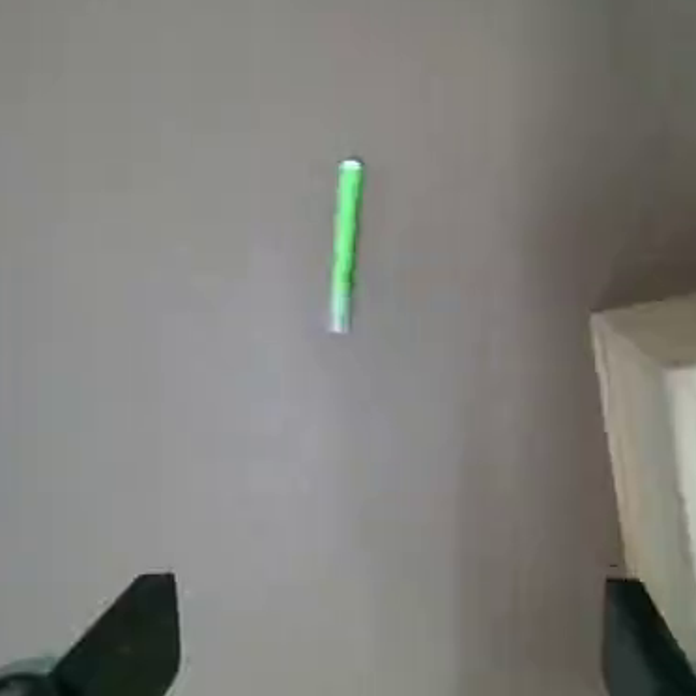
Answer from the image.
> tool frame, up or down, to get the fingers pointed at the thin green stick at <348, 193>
up
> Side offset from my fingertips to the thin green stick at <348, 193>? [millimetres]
left 64 mm
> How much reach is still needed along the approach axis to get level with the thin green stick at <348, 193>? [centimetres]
42.1 cm
